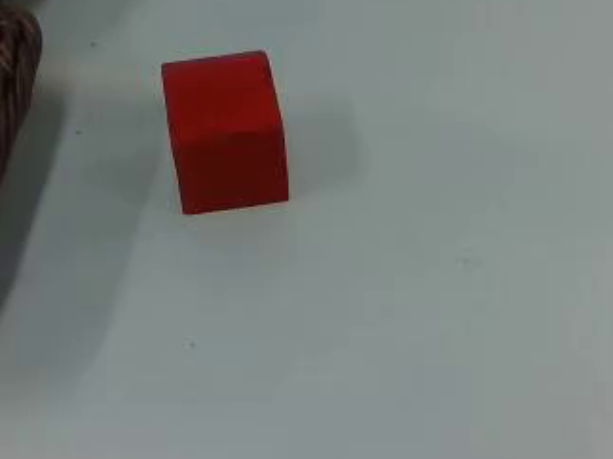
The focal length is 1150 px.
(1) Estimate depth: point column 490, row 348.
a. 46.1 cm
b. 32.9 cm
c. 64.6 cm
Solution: a
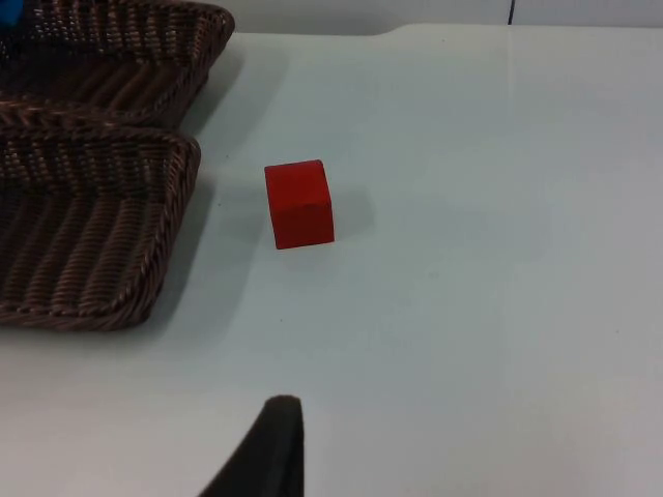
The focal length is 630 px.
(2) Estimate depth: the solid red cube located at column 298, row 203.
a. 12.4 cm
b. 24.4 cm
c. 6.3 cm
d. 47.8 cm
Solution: d
